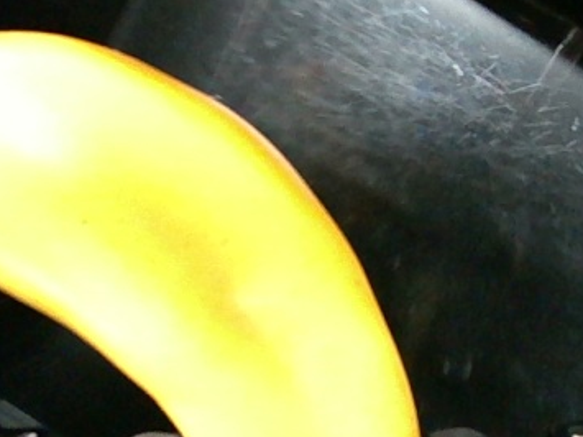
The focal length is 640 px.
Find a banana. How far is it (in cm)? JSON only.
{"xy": [73, 174], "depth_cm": 9.5}
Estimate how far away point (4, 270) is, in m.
0.094
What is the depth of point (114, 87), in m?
0.096
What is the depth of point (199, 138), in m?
0.098
